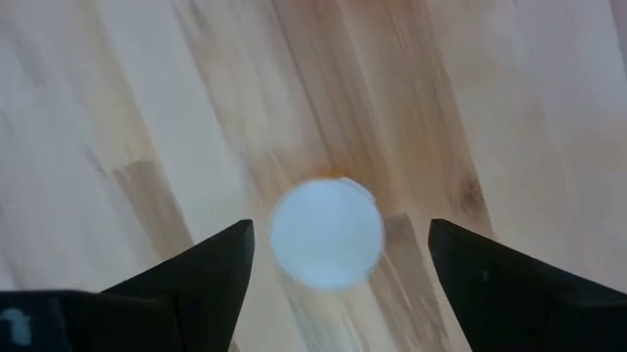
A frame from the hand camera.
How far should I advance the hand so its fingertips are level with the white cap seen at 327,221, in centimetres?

1.4 cm

